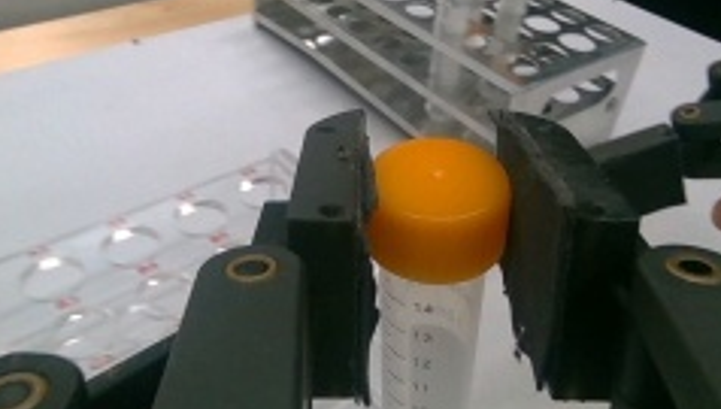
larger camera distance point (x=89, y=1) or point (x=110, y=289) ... point (x=89, y=1)
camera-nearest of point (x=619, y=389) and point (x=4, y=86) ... point (x=619, y=389)
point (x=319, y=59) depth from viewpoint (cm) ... 41.6
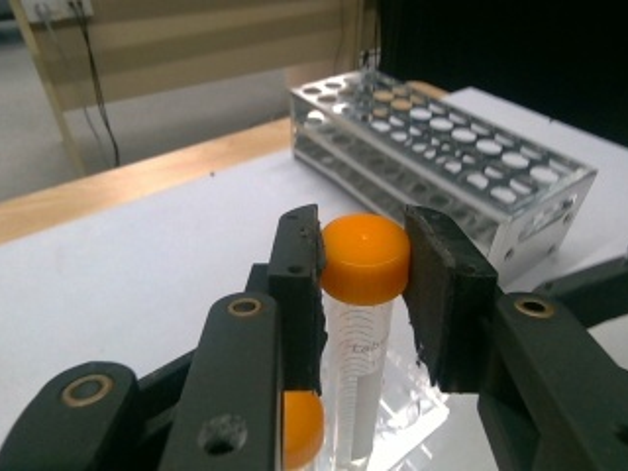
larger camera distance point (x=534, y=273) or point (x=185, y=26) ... point (x=185, y=26)
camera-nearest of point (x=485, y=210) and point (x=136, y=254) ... point (x=485, y=210)
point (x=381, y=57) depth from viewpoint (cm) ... 147.8
